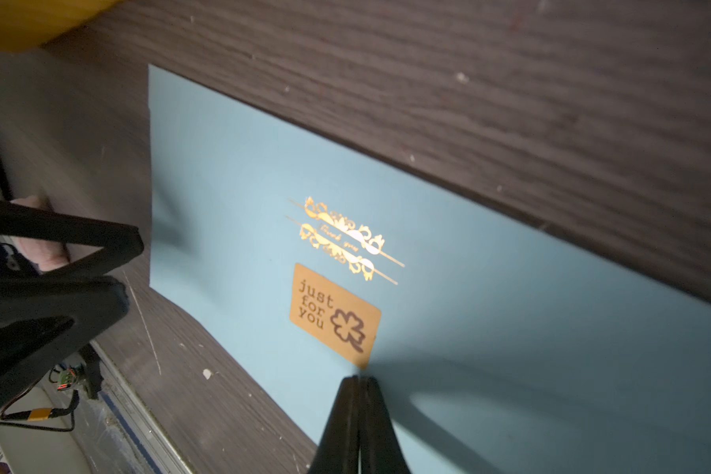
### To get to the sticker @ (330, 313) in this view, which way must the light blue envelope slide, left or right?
left

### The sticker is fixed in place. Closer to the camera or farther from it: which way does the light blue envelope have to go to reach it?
farther

